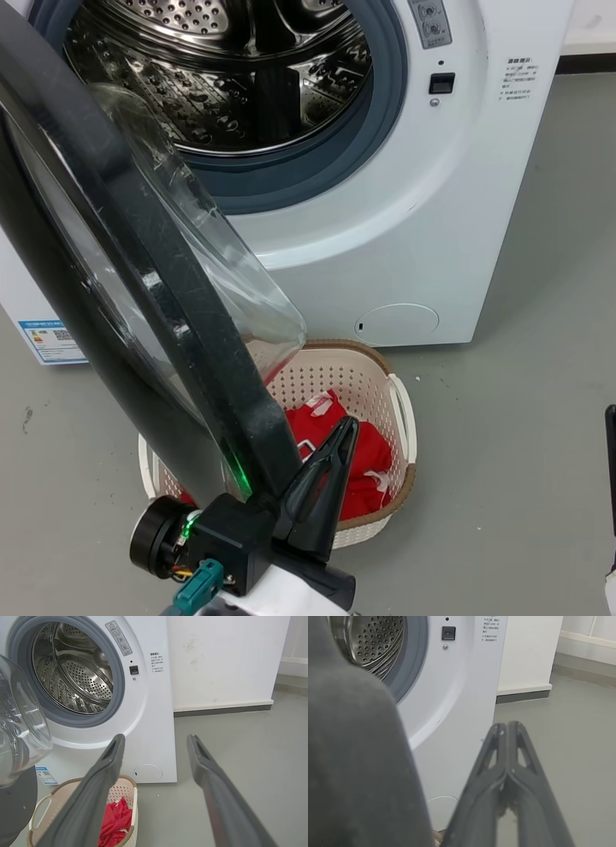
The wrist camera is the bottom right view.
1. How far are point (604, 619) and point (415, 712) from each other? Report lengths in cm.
133.0
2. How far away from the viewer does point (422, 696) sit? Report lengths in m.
0.513
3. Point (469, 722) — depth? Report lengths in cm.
55.7
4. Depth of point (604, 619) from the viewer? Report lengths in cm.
139.8
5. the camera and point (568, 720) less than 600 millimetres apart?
No
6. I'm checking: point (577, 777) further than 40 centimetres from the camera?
Yes
